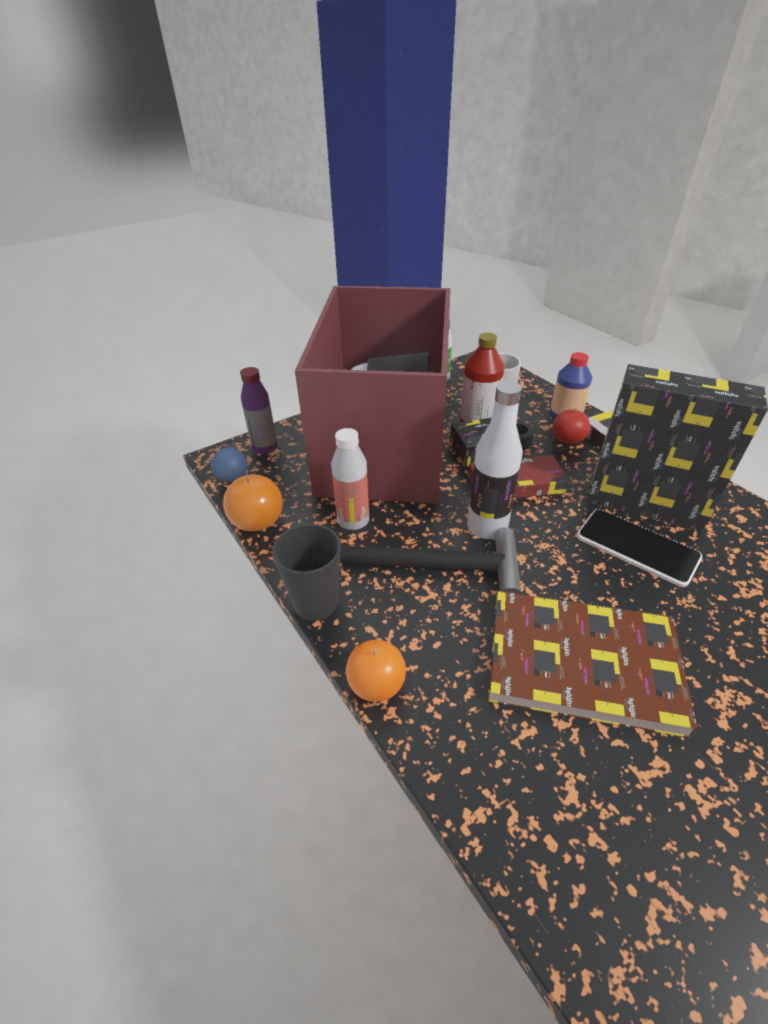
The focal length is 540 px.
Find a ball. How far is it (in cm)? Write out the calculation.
Location: (229, 464)
Edges: (214, 472), (243, 455)
Size in the image = √((243 - 214)² + (472 - 455)²) = 34 px
Real size ≈ 5.3 cm
Depth = focal length · real size / size in the image = 540 · 5.3 / 34 = 84.2 cm
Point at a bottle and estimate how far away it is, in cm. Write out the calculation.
Location: (496, 465)
Edges: (475, 457), (520, 462)
Size in the image = √((520 - 475)² + (462 - 457)²) = 45 px
Real size ≈ 5.9 cm
Depth = focal length · real size / size in the image = 540 · 5.9 / 45 = 70.8 cm
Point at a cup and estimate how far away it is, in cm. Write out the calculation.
Location: (310, 555)
Edges: (306, 524), (306, 619)
Size in the image = 619 - 524 = 95 px
Real size ≈ 11.9 cm
Depth = focal length · real size / size in the image = 540 · 11.9 / 95 = 67.6 cm
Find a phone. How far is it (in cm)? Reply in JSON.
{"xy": [640, 547], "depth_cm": 76.0}
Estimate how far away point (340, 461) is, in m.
0.73
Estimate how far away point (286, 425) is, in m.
1.01
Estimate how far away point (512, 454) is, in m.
0.69
